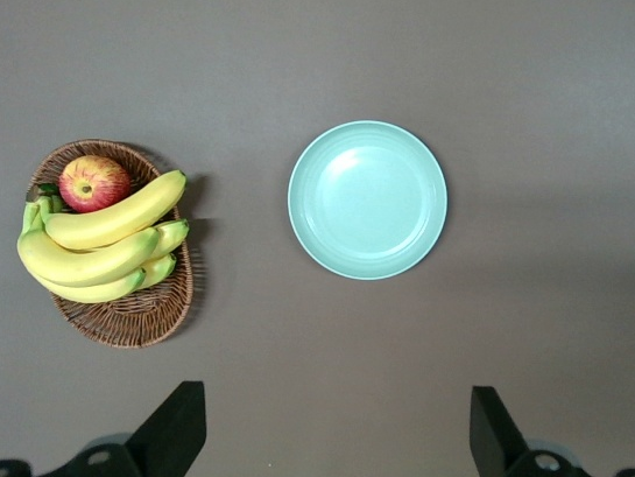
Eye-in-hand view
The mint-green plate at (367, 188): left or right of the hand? From what I can see, right.
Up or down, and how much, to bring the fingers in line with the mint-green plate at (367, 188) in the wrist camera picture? 92 mm up.
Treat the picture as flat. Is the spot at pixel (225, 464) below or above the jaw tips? In the picture, the spot at pixel (225, 464) is below the jaw tips.
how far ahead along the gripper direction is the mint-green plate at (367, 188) Estimated 426 mm.
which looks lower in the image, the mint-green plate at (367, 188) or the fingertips The fingertips are lower in the image.
